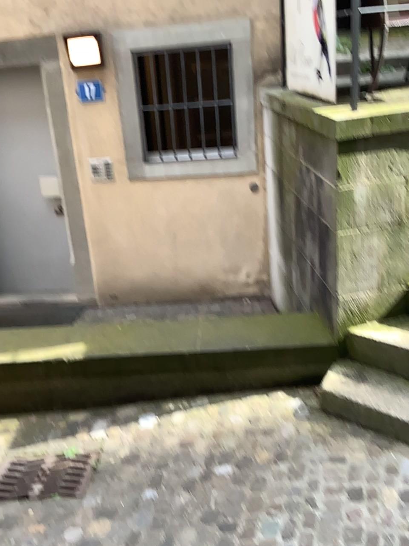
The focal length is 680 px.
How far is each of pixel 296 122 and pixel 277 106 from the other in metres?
0.23

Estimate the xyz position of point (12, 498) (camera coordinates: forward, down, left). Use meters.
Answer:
(3.15, 1.06, 0.90)

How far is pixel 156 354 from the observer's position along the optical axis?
152 inches

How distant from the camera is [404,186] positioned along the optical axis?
3.61 metres

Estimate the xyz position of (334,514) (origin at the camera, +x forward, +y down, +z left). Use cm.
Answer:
(276, 99, -54)

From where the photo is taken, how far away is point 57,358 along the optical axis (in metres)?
3.86

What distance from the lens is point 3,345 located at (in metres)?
3.92

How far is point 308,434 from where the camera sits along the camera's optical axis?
10.9 feet

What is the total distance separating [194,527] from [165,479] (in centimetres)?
38

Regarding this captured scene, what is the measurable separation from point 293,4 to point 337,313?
5.73 feet

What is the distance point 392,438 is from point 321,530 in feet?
2.33

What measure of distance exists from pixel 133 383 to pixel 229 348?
23.0 inches

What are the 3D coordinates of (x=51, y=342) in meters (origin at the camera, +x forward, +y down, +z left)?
(3.92, 0.40, 0.89)

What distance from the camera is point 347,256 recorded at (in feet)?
11.9

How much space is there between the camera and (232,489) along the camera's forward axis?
3014 mm

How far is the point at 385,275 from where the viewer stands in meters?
3.74

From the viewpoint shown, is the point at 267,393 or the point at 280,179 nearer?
the point at 267,393

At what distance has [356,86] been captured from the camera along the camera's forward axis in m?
3.78

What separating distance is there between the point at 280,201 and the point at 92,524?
2.19 metres
